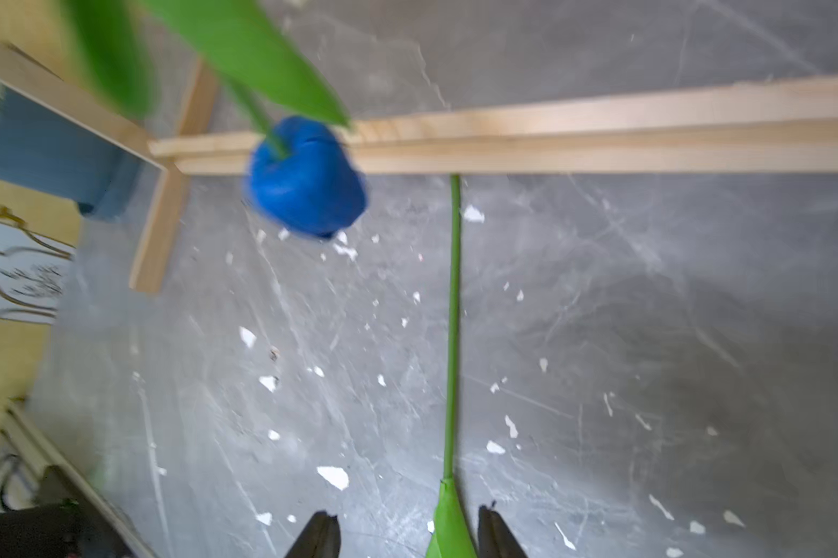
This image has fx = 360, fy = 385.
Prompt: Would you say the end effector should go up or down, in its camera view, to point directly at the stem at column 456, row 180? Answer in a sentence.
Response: Seen from the hand camera, aiming at the stem at column 456, row 180 calls for a shift up.

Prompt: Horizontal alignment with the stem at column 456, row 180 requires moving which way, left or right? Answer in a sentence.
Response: With the gripper as reference, the stem at column 456, row 180 sits to the right.

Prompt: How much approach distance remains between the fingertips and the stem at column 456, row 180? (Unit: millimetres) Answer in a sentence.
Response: The gripper's remaining advance to be level with the stem at column 456, row 180 is 190 mm.

